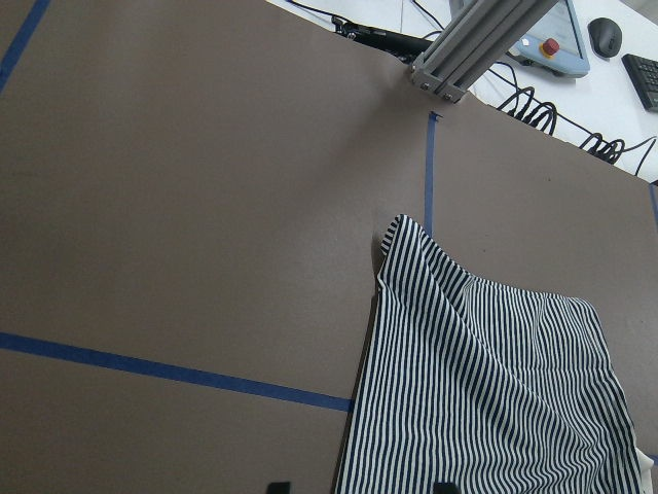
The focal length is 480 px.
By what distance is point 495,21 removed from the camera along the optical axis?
481mm

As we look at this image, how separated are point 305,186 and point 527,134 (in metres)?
0.354

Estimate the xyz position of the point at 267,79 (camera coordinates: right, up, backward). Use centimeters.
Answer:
(-6.2, 17.2, -48.4)

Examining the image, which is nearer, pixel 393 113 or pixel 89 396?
pixel 89 396

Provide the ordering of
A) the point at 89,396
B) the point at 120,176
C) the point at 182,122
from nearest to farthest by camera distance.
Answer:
the point at 89,396 → the point at 120,176 → the point at 182,122

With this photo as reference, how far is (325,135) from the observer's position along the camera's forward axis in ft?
1.604

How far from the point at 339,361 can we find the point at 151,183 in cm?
21.5

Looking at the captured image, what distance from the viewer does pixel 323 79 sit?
51.6 cm

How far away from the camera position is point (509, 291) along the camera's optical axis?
517 millimetres

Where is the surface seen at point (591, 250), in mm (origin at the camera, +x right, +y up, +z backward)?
(334, -1, -608)

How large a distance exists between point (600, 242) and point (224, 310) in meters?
0.504

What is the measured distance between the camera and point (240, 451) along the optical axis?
13.64 inches

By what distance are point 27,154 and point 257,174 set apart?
18.0cm

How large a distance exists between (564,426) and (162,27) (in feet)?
1.792

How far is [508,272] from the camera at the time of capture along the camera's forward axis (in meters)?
0.532

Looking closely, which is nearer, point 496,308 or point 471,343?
point 471,343

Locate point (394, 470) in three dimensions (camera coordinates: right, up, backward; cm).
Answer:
(5.2, -17.8, -38.5)

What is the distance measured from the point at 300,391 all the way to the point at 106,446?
142 millimetres

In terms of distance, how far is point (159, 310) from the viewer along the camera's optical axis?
35.9 cm

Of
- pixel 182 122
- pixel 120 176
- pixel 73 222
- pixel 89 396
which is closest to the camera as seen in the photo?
pixel 89 396

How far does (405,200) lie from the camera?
1.658 ft

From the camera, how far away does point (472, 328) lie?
0.468m

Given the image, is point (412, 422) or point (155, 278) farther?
point (412, 422)
